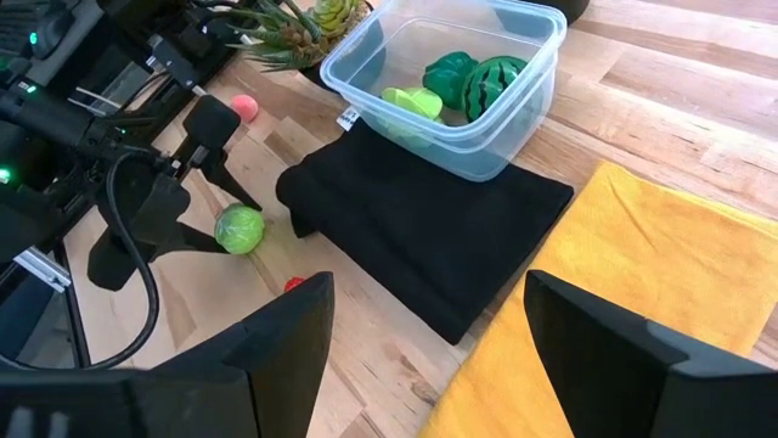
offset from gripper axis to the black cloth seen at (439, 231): Right by 23 mm / down by 63 mm
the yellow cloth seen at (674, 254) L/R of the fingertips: Right
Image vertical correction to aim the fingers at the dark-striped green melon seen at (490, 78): Up
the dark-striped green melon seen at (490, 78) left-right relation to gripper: Right
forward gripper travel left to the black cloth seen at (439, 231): 193 mm
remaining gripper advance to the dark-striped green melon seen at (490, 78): 214 mm
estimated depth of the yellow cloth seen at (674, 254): 240 mm
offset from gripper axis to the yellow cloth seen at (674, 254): Right by 159 mm / down by 49 mm
